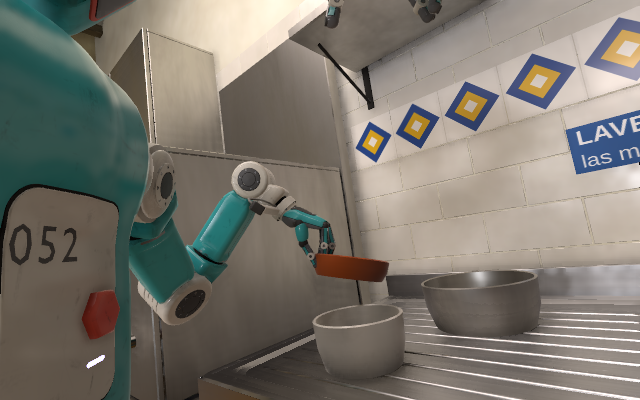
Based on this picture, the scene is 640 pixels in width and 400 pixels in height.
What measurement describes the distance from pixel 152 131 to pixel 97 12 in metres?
1.21

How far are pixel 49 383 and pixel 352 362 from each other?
0.35 meters

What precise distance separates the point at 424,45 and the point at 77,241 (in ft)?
3.19

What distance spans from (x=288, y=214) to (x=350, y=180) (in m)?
0.60

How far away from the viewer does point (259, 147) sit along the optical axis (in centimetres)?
132.9

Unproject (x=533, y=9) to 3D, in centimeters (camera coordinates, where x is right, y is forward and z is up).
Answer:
(49.1, 75.3, 43.8)

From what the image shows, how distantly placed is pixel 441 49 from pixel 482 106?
0.20m

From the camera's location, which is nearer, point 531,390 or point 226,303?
point 531,390

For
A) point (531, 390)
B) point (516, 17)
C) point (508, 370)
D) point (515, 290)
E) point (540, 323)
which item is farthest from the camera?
point (516, 17)

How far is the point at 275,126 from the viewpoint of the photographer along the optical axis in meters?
1.26

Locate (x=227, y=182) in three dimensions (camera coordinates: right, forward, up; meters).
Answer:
(-0.206, 0.729, 0.039)

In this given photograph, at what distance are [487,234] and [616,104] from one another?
1.202 ft

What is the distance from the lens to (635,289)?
62.6cm

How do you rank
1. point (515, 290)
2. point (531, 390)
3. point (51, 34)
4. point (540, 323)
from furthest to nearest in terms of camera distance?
point (540, 323)
point (515, 290)
point (531, 390)
point (51, 34)

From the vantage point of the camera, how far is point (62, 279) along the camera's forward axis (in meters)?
0.18

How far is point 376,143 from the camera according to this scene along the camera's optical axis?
102.8 cm

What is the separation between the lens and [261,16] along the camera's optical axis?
1.42m

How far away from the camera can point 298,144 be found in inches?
46.43

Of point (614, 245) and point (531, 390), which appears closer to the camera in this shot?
point (531, 390)

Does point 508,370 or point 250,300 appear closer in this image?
point 508,370

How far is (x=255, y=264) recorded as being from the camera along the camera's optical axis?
742 mm

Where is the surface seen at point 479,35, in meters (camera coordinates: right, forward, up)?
(0.404, 0.830, 0.417)

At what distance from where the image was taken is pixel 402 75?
3.189 ft
